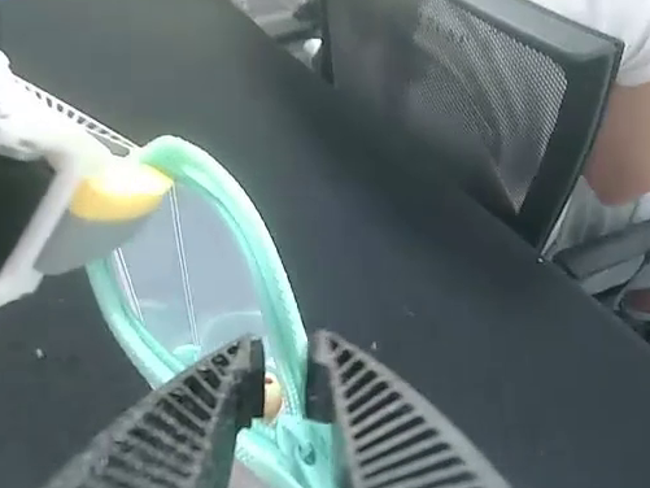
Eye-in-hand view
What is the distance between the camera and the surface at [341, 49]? ~682 millimeters
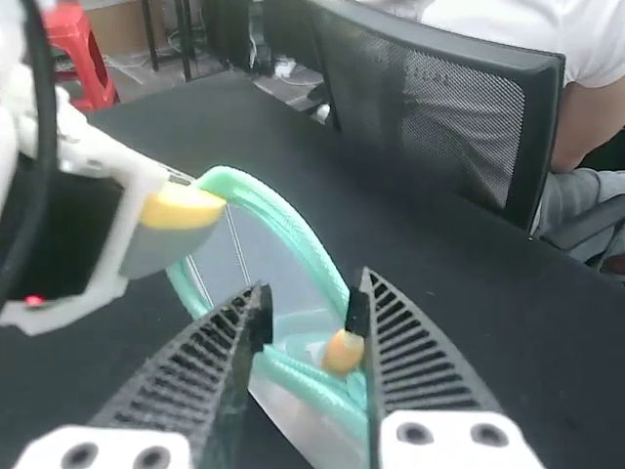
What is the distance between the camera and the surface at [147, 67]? ~2149 millimeters
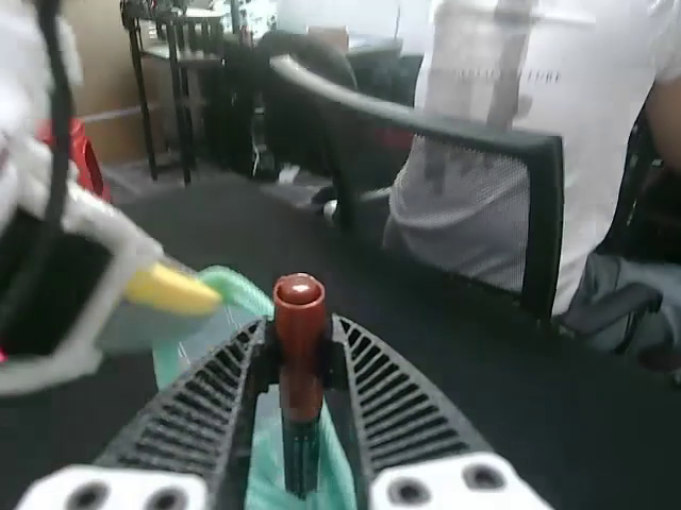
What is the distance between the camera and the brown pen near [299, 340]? ~123 millimeters
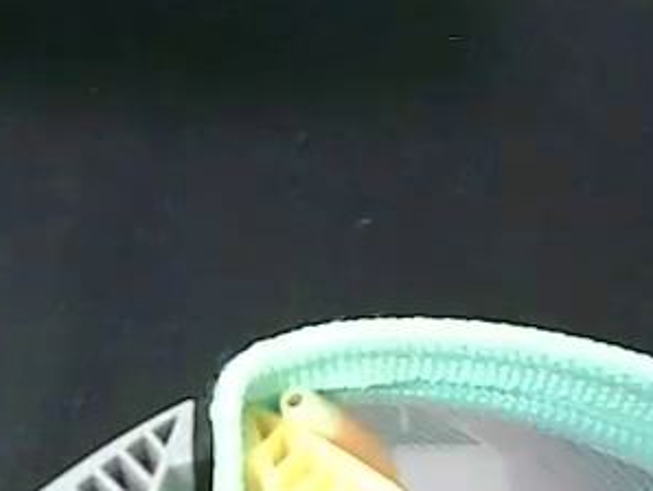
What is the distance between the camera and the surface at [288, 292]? ~301 millimeters
